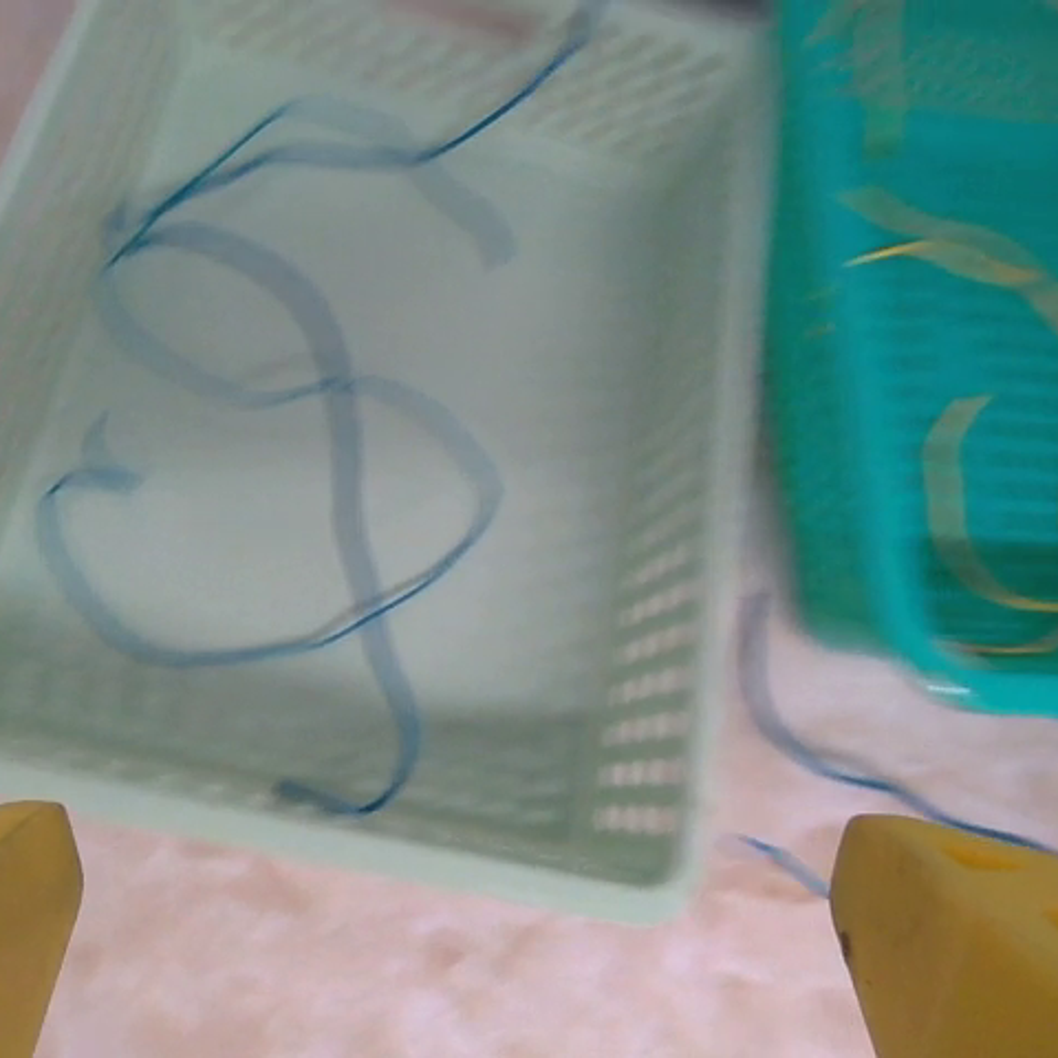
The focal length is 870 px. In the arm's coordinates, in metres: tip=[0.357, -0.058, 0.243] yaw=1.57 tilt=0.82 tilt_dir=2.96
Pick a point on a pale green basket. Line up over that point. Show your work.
Pale green basket: at (664, 664)
Spot straight below the gripper: (353, 848)
Error right in the picture: about 0.101 m
Error up in the picture: about 0.057 m
Picture right, in the arm's axes = (cos(yaw), sin(yaw)) = (cos(1.57), sin(1.57)) = (0.001, 1.000)
Picture up, in the arm's axes = (-sin(yaw), cos(yaw)) = (-1.000, 0.001)
Move = error right * picture right + error up * picture up = 0.101 * (0.001, 1.000) + 0.057 * (-1.000, 0.001) = (-0.057, 0.101) m
Goal = tip + move = (0.357, -0.058) + (-0.057, 0.101) = (0.300, 0.043) m
Distance to move = sqrt((-0.057)^2 + 0.101^2) = 0.116 m
Lined up before the move (within 0.02 m)? 0.116 >= 0.02, so no
